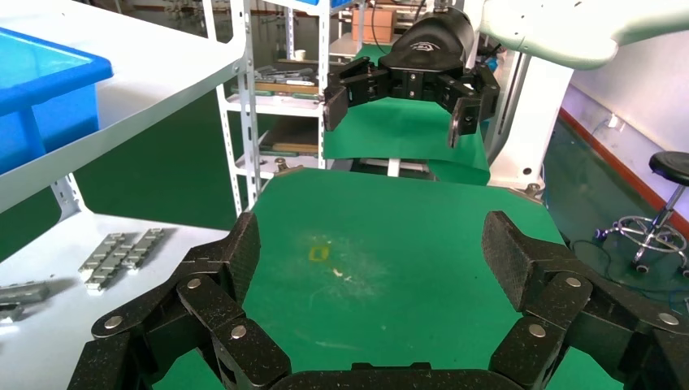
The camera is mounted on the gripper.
| the point at (148,268) range from camera (cm) | 77.8 |
| depth offset the point at (426,122) relative to the point at (426,303) (cm) | 101.6 |
| the point at (305,262) distance from lens (cm) | 63.7 |
